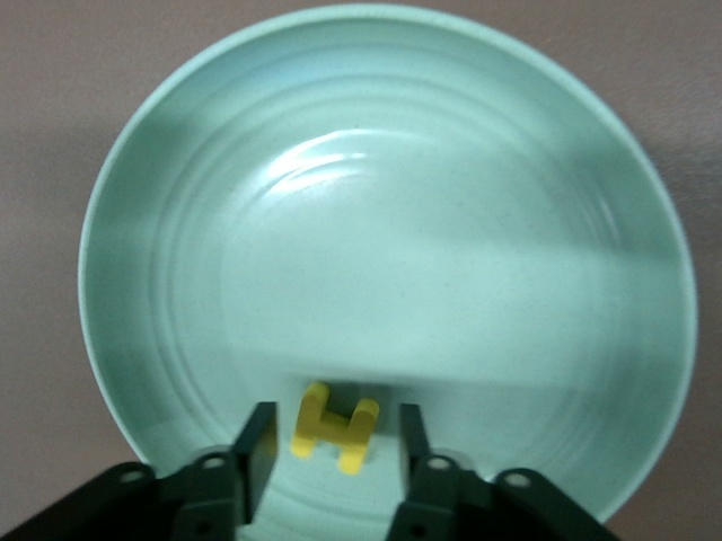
The distance of the spot at (63, 184) from the pale green plate seen at (385, 215) is about 13 cm.
The spot at (131, 338) lies at roughly 17 cm from the camera.
Of the pair the pale green plate seen at (385, 215) and the spot at (63, 184), the one farther out is the spot at (63, 184).
From the lens, the spot at (18, 193) is about 18 cm away.
The distance from the camera to the spot at (530, 450) is 16 cm.
Of the two, the spot at (105, 263) and the spot at (184, 396), the farther is the spot at (184, 396).
